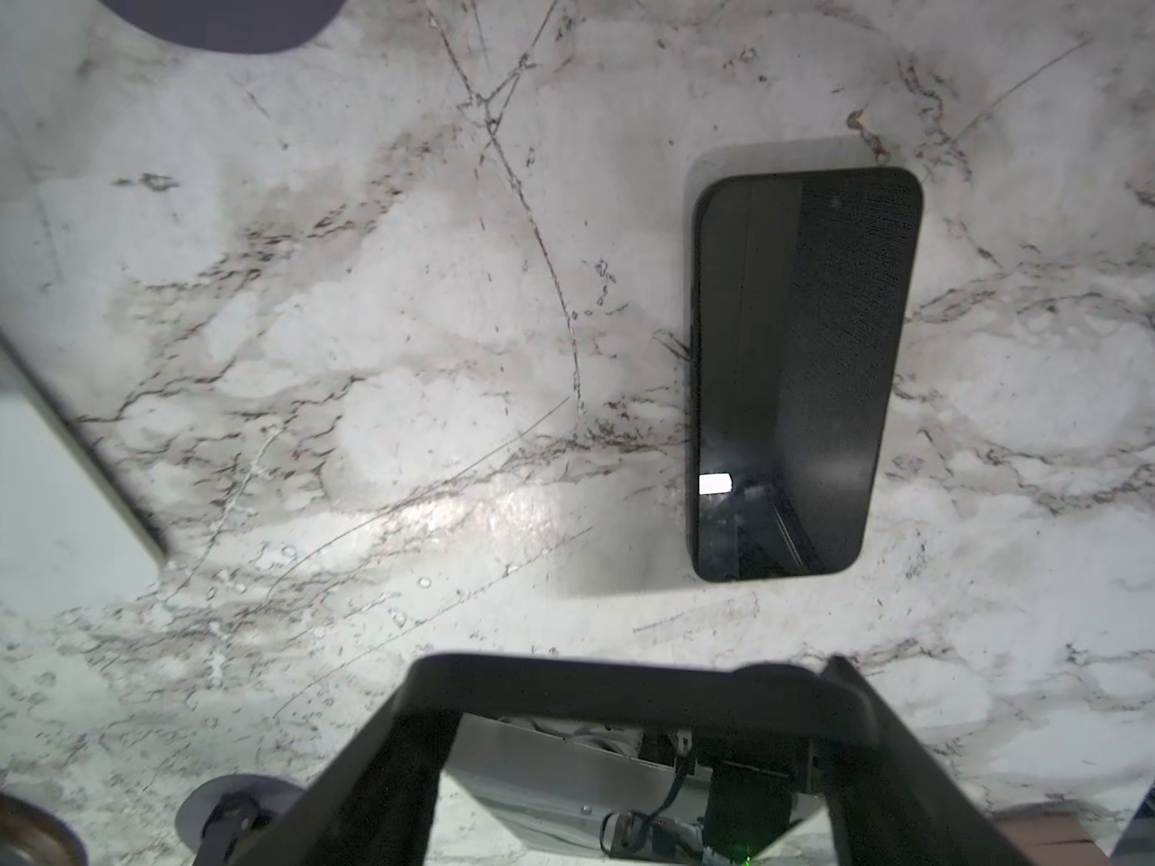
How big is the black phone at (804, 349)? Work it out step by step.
Real size: about 14.3 cm
Edge pixels: (800, 574), (808, 172)
Size in the image = sqrt((808 - 800)^2 + (574 - 172)^2) = 402 px
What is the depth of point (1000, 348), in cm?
18.0
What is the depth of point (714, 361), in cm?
16.4
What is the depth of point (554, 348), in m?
0.17
